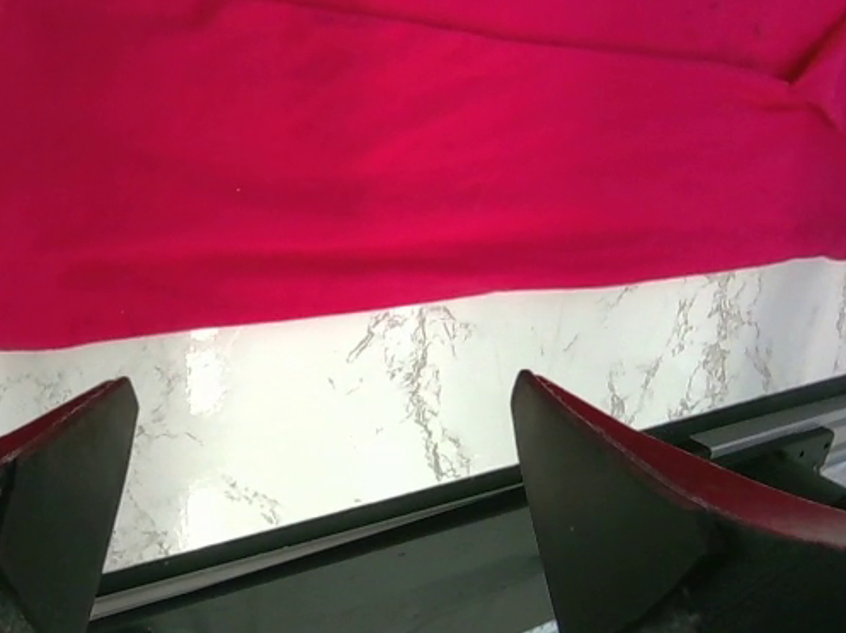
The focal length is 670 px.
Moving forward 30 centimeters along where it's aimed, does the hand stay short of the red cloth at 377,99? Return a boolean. False
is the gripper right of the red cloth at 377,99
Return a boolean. False
